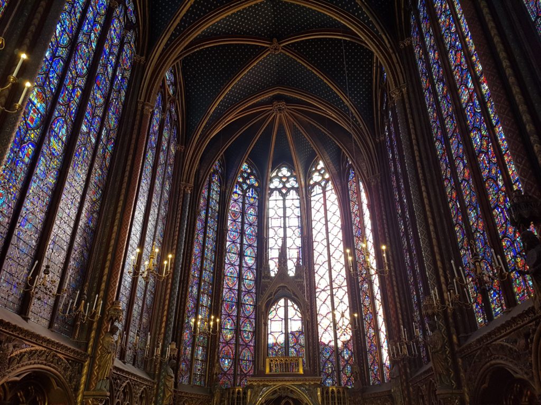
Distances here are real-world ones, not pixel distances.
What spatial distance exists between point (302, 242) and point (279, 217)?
7.27 ft

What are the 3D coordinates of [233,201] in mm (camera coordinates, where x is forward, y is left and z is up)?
(24891, 2107, 45)

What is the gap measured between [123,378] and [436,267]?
927 cm

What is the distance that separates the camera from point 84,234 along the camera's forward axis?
38.3 ft

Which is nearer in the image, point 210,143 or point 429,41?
point 429,41

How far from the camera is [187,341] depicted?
749 inches

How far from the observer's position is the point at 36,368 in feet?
28.9

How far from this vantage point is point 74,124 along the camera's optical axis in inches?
436

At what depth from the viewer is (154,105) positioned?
15.6 meters

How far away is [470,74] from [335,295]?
1381 cm

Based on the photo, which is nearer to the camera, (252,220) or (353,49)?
(353,49)

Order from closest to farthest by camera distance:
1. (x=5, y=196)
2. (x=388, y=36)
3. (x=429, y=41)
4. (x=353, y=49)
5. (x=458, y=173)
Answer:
(x=5, y=196), (x=458, y=173), (x=429, y=41), (x=388, y=36), (x=353, y=49)

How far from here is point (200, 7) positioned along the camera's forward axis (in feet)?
55.2

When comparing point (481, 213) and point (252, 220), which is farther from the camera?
point (252, 220)

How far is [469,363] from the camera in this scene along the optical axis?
9.88m

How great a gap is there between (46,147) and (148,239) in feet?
21.8

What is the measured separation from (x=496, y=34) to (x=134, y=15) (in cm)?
1219

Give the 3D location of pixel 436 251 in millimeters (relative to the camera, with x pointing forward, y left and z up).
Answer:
(11375, -4295, -1263)

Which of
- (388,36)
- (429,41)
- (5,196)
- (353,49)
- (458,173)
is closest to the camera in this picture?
(5,196)

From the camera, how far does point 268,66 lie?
20797mm

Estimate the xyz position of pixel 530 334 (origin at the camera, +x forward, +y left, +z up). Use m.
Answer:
(7.31, -4.32, -2.19)

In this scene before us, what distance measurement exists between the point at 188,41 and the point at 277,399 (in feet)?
47.5

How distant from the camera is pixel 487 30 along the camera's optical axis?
868 centimetres
